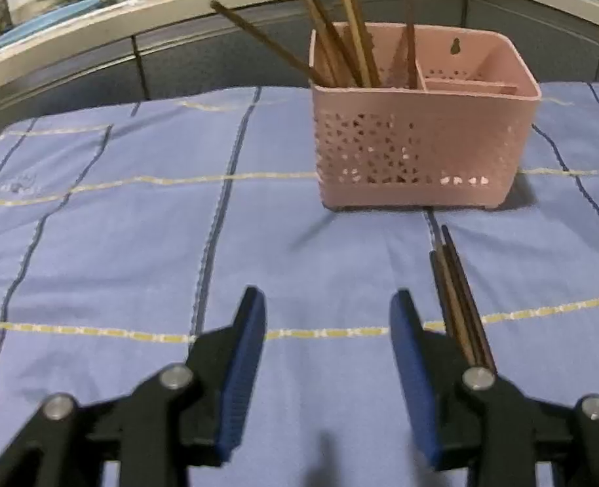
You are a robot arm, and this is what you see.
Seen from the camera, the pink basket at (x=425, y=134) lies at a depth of 25.5 centimeters.
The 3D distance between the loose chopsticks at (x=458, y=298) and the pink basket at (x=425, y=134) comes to 11.1 centimeters.
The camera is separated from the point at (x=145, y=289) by 26.5 centimeters.
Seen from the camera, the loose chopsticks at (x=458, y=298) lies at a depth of 24.6 centimeters.
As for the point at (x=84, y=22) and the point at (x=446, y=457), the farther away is the point at (x=84, y=22).
